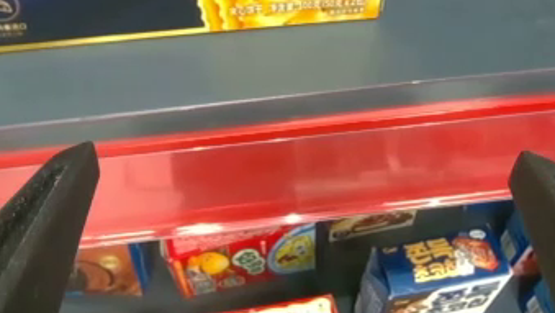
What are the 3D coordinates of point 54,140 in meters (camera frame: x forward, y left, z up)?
(0.187, 0.078, 0.006)

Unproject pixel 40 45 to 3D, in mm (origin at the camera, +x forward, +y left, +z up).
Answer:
(203, 90, 42)

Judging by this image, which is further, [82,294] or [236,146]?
[82,294]

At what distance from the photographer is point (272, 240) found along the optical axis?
509 mm

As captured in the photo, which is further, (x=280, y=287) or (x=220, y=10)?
(x=280, y=287)

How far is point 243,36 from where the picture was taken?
20.8 centimetres

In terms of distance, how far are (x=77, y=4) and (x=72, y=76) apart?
25 millimetres

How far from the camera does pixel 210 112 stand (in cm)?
18.5

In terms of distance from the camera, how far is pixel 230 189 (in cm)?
19.3

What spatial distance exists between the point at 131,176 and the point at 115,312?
0.389m

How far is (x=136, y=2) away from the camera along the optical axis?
0.194 meters

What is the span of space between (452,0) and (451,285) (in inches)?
10.23

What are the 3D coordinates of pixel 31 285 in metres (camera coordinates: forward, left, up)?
(0.087, 0.041, -0.022)

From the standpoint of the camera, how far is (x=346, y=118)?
18.9 cm

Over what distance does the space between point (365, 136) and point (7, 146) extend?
12.5 cm

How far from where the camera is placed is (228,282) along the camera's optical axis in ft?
1.769

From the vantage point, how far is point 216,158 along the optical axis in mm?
186

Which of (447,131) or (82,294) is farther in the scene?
(82,294)

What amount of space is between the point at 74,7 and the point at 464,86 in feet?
0.461

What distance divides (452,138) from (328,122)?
0.150 ft

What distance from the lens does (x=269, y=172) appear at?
0.191m
